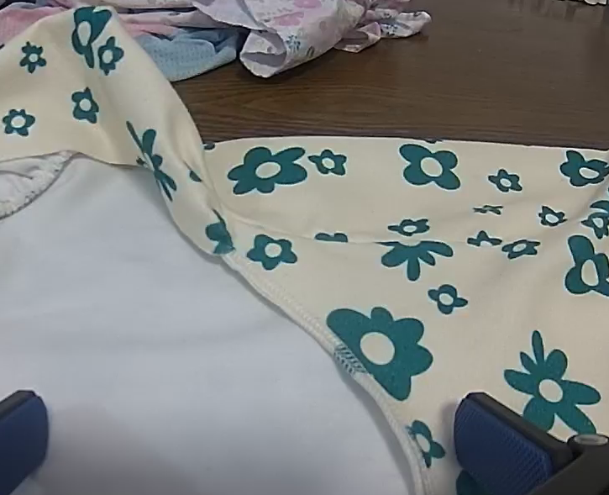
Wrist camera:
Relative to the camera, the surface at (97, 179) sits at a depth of 9in.
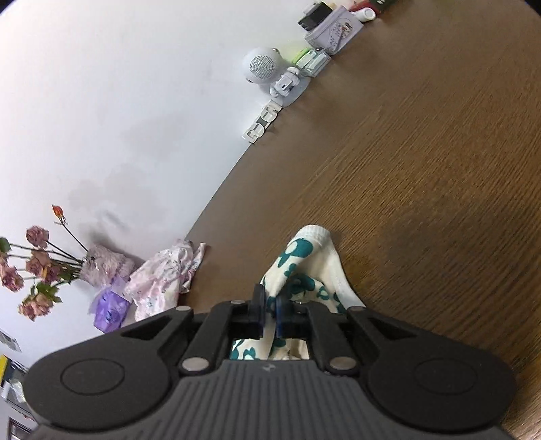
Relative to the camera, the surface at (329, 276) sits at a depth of 6in.
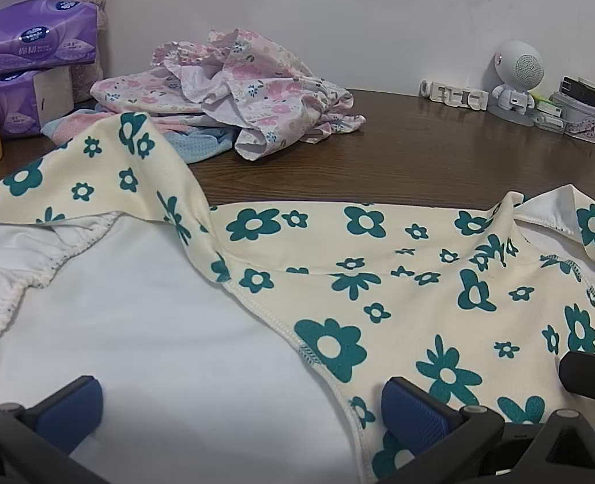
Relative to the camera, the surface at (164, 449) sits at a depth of 5in.
